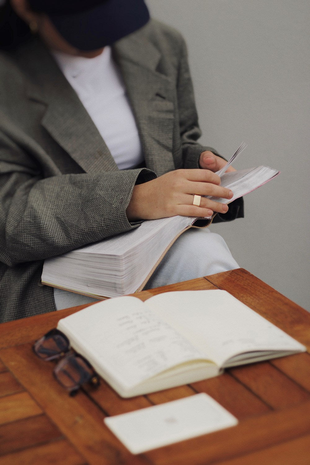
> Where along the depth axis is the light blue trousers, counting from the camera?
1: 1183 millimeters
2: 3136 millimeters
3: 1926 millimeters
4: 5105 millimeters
1
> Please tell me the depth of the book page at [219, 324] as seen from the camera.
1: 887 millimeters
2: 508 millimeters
1
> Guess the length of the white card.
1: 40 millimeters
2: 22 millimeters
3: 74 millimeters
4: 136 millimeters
4
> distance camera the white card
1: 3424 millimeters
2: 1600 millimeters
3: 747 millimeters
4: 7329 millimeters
3
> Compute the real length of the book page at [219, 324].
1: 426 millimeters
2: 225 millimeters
2
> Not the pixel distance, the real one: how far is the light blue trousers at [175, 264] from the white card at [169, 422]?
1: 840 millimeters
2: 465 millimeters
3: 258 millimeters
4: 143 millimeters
2
